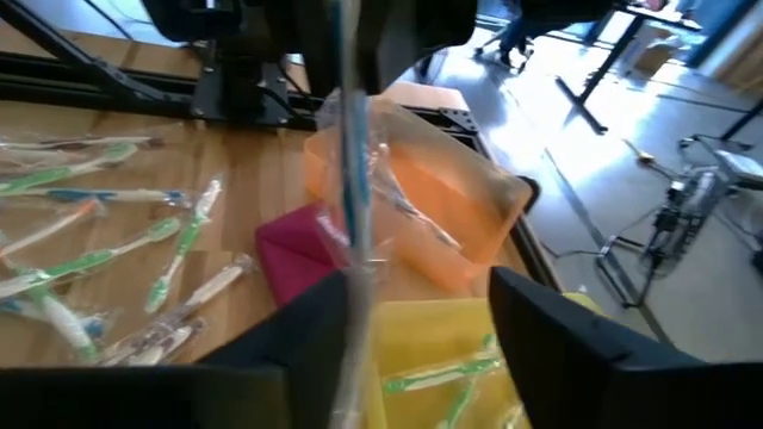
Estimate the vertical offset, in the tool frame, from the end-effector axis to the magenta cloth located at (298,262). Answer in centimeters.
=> 13.5 cm down.
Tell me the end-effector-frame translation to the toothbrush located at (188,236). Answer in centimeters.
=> 22.2 cm to the left, 10.8 cm down, 27.2 cm forward.
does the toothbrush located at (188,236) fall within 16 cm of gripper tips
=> No.
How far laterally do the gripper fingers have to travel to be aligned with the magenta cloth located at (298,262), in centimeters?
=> 10.7 cm to the left.
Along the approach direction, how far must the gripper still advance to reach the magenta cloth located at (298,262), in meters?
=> Approx. 0.266 m.
